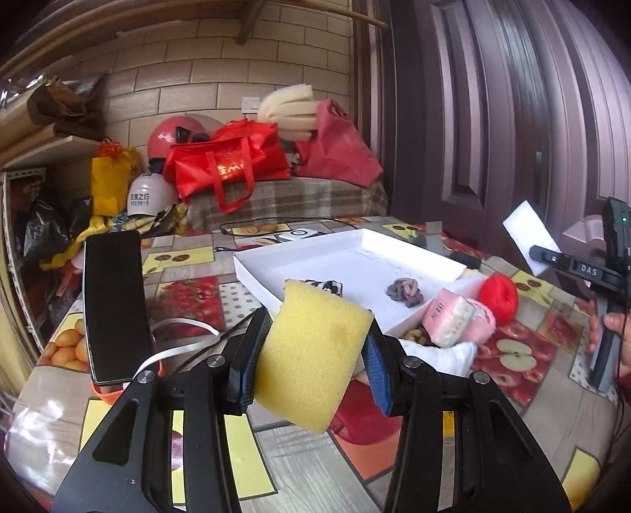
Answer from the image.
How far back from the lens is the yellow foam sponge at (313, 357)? 8.8 centimetres.
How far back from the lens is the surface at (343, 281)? 37.3 centimetres.
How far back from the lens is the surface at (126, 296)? 18.2 centimetres.
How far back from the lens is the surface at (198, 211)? 69.8 centimetres.
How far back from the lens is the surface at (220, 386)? 6.9 centimetres.
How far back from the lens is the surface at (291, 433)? 14.6 centimetres.
